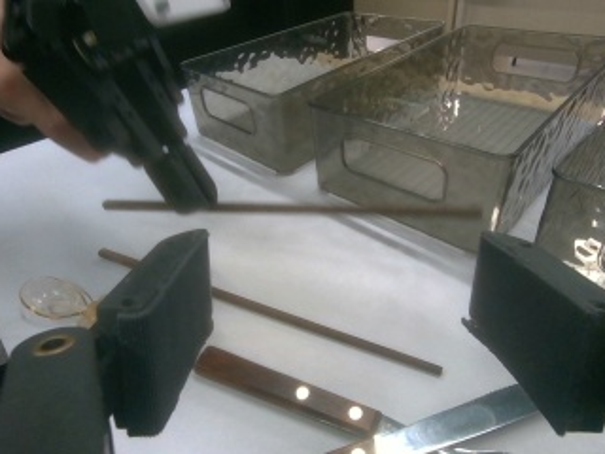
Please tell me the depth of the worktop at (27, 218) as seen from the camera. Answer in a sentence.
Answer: Measured from the camera, the worktop at (27, 218) is 36.2 cm away.
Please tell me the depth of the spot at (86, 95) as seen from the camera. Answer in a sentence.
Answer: Measured from the camera, the spot at (86, 95) is 19.4 cm away.
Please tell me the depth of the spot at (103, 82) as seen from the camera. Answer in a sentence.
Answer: Measured from the camera, the spot at (103, 82) is 20.0 cm away.
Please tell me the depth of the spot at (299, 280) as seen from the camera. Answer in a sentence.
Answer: Measured from the camera, the spot at (299, 280) is 27.1 cm away.
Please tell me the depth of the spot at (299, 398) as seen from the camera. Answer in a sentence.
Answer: Measured from the camera, the spot at (299, 398) is 19.6 cm away.
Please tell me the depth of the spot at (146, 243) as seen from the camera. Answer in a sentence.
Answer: Measured from the camera, the spot at (146, 243) is 31.9 cm away.
